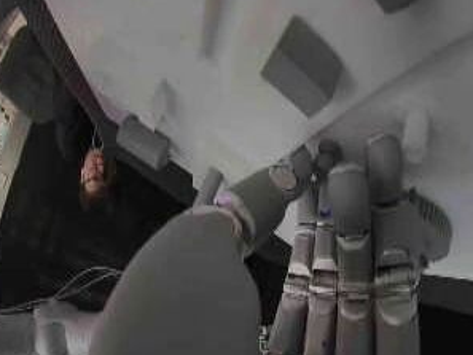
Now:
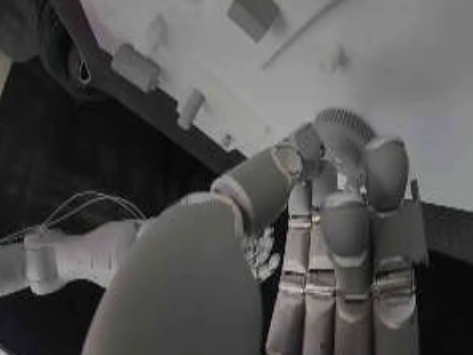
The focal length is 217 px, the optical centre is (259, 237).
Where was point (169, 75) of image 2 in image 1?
[182, 150]
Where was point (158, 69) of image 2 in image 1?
[169, 142]
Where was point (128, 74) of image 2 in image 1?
[135, 148]
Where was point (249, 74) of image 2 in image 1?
[282, 152]
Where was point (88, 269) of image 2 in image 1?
hidden
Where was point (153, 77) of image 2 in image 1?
[164, 151]
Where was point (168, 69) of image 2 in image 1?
[179, 143]
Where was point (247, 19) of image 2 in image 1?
[299, 81]
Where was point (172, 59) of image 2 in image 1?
[184, 132]
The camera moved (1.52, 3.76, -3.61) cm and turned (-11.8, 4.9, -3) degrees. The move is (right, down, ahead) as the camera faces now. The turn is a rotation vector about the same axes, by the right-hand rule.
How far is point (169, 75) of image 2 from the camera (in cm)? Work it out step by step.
Same point in image 1: (182, 150)
Lens distortion: too large to triangulate
Depth ≈ 23.2 cm
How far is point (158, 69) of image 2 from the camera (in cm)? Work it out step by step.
Same point in image 1: (169, 142)
Lens distortion: too large to triangulate
Depth ≈ 22.6 cm
